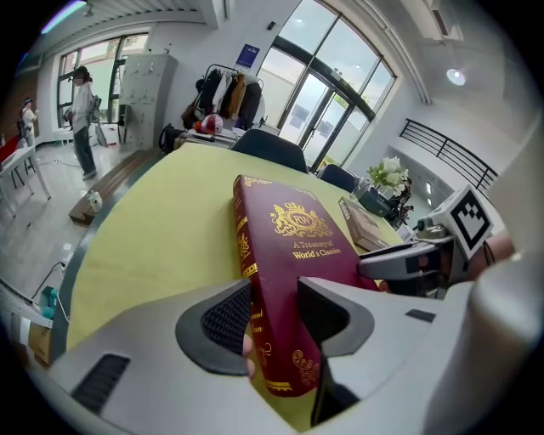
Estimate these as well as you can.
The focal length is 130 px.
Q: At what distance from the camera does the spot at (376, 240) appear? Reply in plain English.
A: Roughly 31.1 centimetres.
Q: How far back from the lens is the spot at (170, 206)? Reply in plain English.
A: The spot at (170, 206) sits about 16.8 centimetres away.
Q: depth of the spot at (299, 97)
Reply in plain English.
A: Around 239.1 centimetres.
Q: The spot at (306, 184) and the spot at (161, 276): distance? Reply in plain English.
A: It's about 48.1 centimetres.
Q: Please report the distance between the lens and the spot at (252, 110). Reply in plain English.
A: It's 189.1 centimetres away.
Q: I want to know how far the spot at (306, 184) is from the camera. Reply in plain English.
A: About 47.5 centimetres.
